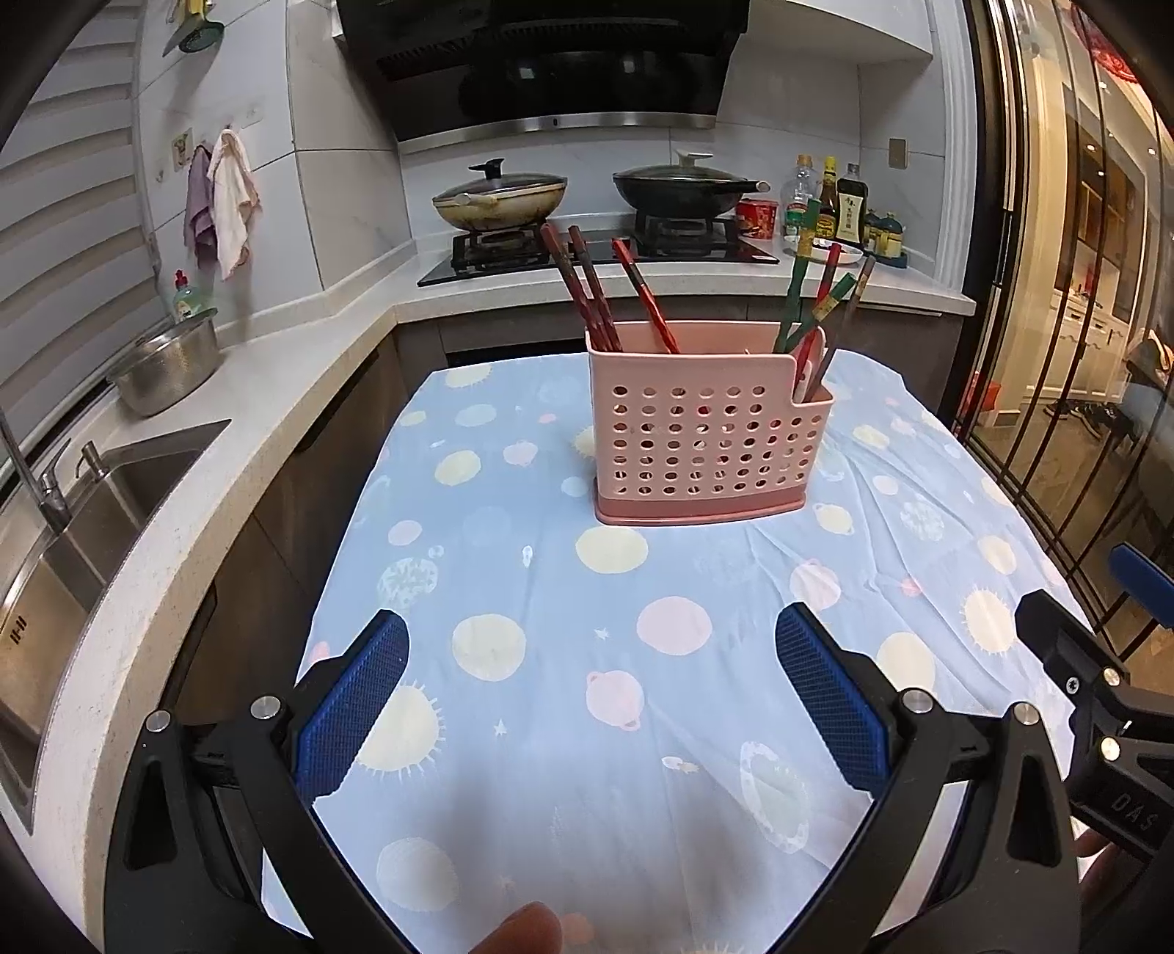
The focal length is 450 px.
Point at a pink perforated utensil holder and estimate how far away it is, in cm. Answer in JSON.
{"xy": [703, 435], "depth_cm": 30.9}
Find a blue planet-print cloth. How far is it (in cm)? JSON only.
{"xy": [596, 740], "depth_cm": 22.7}
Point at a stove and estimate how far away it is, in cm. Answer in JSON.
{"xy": [654, 240], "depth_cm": 94.0}
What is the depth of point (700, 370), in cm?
27.4
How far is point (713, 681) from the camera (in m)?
0.250
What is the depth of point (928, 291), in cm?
75.5
